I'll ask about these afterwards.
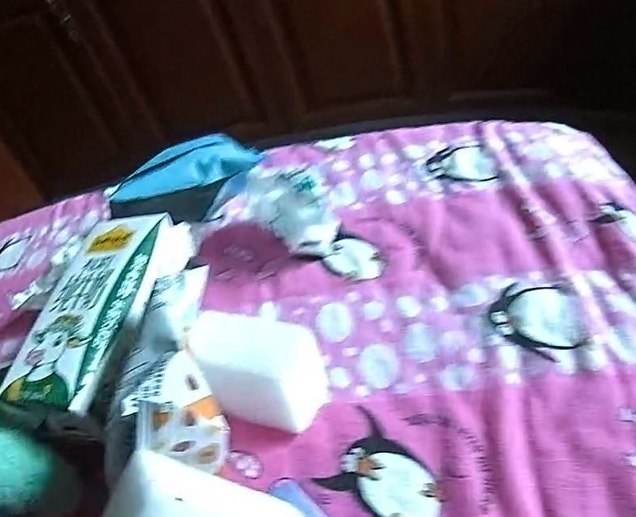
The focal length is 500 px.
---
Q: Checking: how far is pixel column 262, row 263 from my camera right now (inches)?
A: About 11.8 inches
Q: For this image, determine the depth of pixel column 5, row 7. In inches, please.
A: About 38.5 inches
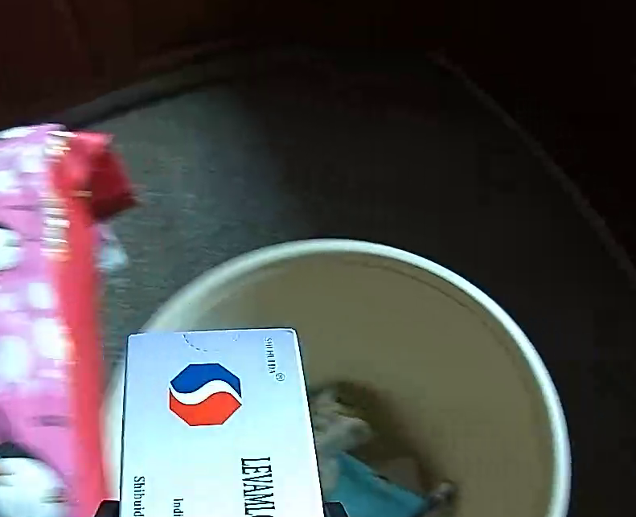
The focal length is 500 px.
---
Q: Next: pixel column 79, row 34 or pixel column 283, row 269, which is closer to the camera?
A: Pixel column 283, row 269
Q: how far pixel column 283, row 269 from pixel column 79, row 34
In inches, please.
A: About 41.4 inches
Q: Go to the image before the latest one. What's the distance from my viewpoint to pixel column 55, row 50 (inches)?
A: About 43.0 inches
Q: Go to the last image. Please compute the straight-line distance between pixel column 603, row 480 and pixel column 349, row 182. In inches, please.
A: About 29.3 inches
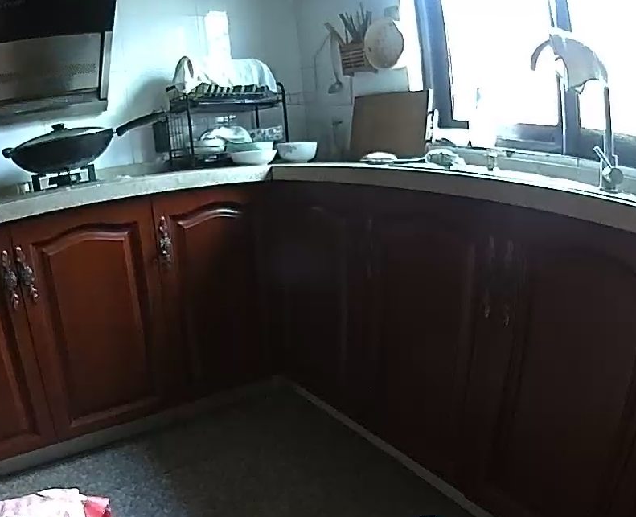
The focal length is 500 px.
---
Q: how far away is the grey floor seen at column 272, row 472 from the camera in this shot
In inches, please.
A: About 50.3 inches
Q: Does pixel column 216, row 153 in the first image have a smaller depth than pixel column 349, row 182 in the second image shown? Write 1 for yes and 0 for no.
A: 1
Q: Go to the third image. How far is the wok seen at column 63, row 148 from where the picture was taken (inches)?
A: About 52.3 inches
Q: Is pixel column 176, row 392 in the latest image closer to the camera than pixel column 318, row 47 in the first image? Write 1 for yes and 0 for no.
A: 0
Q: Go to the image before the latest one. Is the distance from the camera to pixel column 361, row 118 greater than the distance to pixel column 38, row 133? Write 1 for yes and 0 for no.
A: 1
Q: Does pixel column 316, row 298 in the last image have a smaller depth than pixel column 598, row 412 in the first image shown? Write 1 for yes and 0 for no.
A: 0
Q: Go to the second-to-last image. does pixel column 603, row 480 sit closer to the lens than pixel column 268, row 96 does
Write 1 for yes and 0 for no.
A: 1
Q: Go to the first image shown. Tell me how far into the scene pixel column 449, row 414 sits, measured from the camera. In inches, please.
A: About 8.1 inches
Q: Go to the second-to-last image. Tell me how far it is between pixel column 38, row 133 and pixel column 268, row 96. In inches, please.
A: About 39.3 inches
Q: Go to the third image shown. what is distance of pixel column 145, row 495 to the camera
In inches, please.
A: About 45.4 inches
